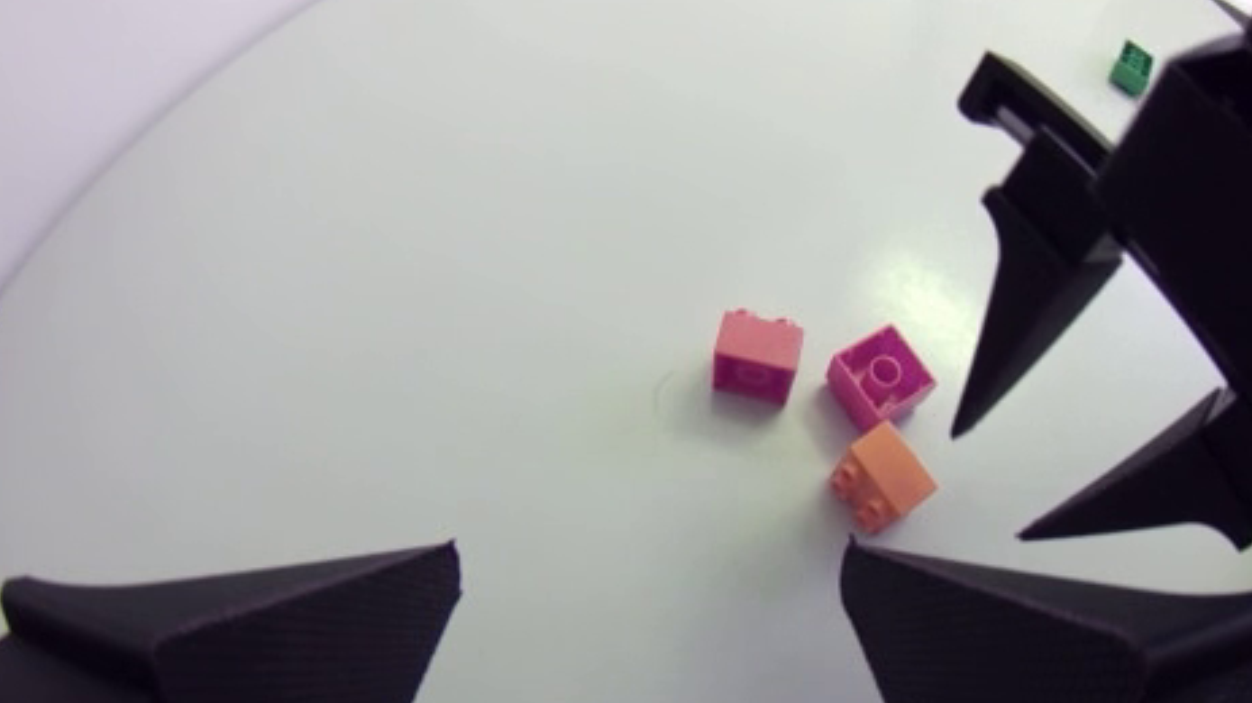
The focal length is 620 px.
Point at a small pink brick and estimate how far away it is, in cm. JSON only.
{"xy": [761, 342], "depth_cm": 22.5}
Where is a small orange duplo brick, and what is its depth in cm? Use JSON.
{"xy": [880, 482], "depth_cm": 19.9}
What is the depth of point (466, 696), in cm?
20.9
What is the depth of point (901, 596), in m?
0.087
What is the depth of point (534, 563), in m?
0.229
